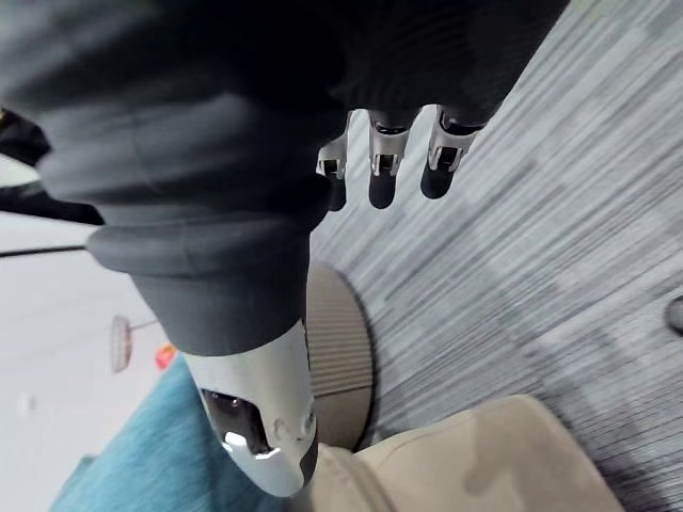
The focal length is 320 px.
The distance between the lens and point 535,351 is 22in.
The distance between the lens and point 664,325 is 18in.
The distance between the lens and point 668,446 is 17in.
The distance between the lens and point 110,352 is 43in.
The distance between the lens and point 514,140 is 25in.
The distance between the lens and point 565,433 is 19in.
